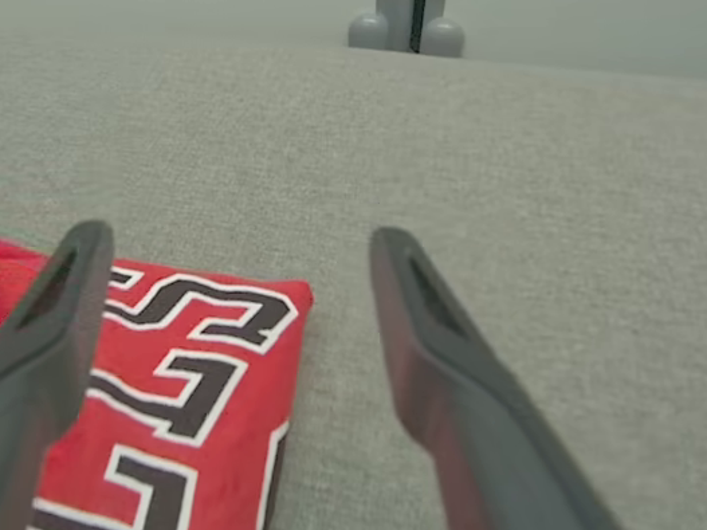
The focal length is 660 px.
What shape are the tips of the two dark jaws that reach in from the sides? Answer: The tips of the jaws are rounded.
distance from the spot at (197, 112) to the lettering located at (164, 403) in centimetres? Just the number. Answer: 17.8
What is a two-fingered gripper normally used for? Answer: It is normally used for grasping and holding objects.
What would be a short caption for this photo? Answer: Red fabric with bold lettering
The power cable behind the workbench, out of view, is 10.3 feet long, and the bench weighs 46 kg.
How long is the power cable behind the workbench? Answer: The power cable is 10.3 feet long.
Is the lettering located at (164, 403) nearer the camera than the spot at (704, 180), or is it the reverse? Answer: lettering located at (164, 403)
